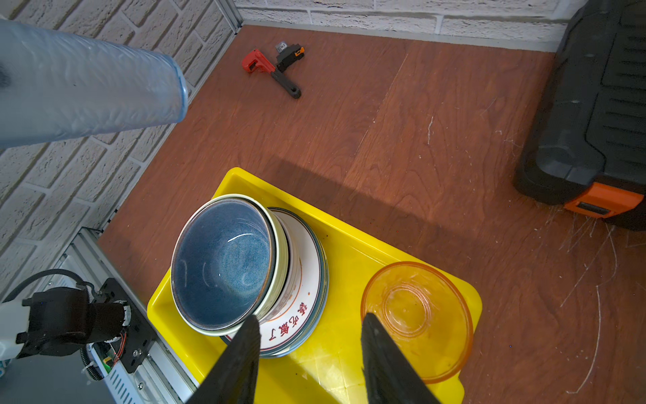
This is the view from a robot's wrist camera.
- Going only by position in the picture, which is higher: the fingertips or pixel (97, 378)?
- the fingertips
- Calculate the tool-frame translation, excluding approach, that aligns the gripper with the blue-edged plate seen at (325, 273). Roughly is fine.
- right by 25 mm / down by 145 mm
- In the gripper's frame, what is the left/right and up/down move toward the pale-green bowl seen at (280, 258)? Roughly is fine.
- left by 30 mm / down by 83 mm
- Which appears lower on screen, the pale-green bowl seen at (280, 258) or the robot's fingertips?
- the robot's fingertips
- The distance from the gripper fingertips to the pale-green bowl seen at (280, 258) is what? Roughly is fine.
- roughly 161 mm
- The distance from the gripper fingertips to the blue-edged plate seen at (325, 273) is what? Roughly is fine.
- roughly 231 mm
